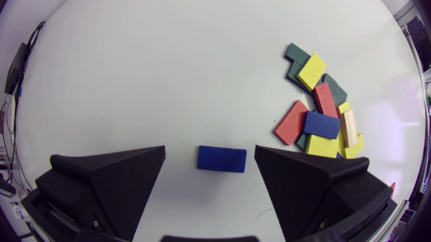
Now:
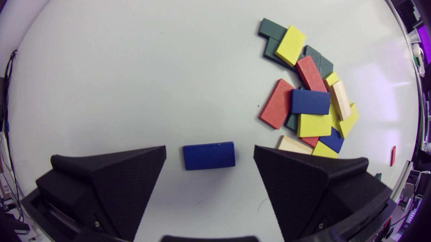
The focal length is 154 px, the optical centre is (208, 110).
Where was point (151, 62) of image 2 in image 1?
[184, 63]
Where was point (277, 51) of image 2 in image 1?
[299, 74]
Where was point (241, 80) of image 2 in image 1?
[263, 95]
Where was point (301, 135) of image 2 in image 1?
[308, 153]
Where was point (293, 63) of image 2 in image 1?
[311, 87]
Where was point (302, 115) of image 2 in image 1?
[312, 136]
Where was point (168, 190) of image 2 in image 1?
[174, 184]
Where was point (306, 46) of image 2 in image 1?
[325, 74]
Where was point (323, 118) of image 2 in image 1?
[331, 142]
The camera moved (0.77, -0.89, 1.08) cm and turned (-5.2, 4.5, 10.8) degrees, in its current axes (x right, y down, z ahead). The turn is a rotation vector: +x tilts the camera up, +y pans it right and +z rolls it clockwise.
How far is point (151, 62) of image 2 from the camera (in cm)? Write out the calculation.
Match in image 1: (184, 63)
Lens distortion: too large to triangulate
Depth ≈ 13.0 cm
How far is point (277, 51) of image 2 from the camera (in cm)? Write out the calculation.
Match in image 1: (299, 74)
Lens distortion: too large to triangulate
Depth ≈ 11.9 cm
